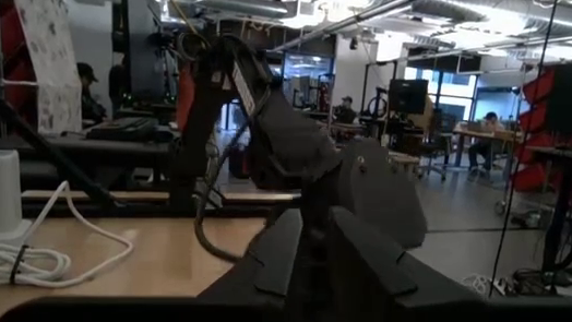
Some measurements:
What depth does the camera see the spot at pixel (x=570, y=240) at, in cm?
247.3 centimetres or so.
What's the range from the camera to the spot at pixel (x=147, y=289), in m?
Close to 0.452 metres.
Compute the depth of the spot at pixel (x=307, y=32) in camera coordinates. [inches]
Approximately 217.4 inches.
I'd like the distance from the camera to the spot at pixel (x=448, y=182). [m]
Roughly 5.227 metres from the viewpoint.
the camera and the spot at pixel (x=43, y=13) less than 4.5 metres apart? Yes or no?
yes
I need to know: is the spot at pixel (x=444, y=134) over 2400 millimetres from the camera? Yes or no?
yes
